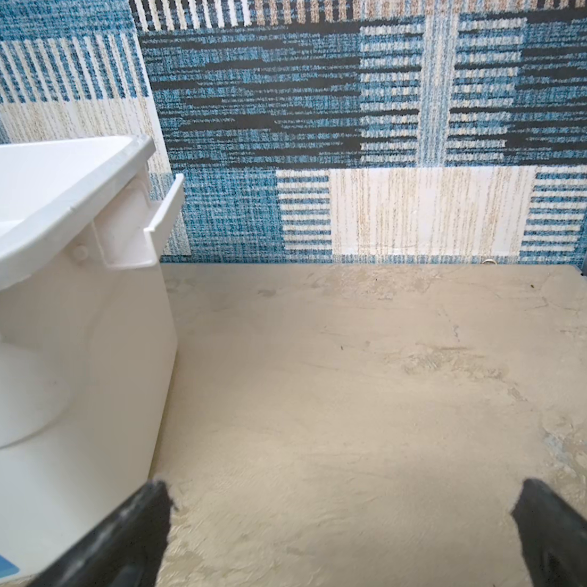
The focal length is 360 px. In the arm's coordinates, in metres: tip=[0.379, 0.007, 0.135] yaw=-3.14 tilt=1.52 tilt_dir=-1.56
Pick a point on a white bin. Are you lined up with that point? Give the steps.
White bin: pixel (7, 332)
Going straight down, the gripper lands: below the image
Error right in the image ≈ -0.110 m
Error up in the image ≈ 0.043 m
Image right, in the arm's axes = (cos(yaw), sin(yaw)) = (cos(-3.14), sin(-3.14)) = (-1.000, -0.002)
Image up, in the arm's axes = (-sin(yaw), cos(yaw)) = (0.002, -1.000)
Move = error right × image right + error up × image up = -0.110 × (-1.000, -0.002) + 0.043 × (0.002, -1.000) = (0.110, -0.043) m
Target = tip + move = (0.379, 0.007) + (0.110, -0.043) = (0.489, -0.036) m
Distance to move = √(0.110² + (-0.043)²) = 0.118 m
Lined up (within 0.02 m)? 0.118 ≥ 0.02, so no
